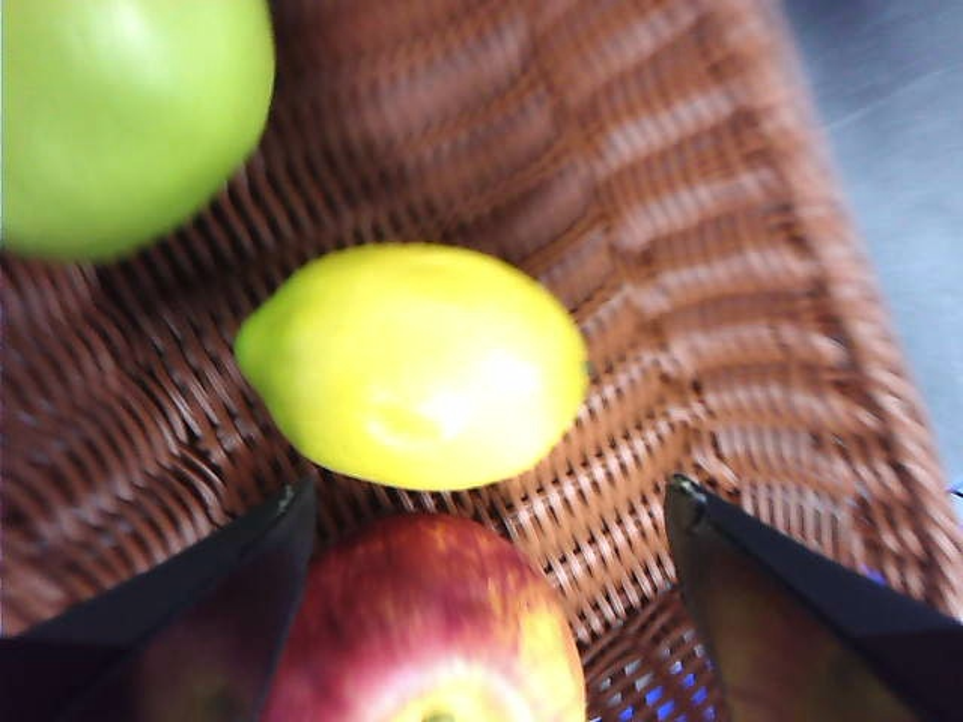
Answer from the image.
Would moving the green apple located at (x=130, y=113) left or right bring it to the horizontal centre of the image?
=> right
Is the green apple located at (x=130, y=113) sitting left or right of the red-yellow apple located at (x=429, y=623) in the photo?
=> left
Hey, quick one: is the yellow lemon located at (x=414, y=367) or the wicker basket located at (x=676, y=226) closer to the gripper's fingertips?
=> yellow lemon
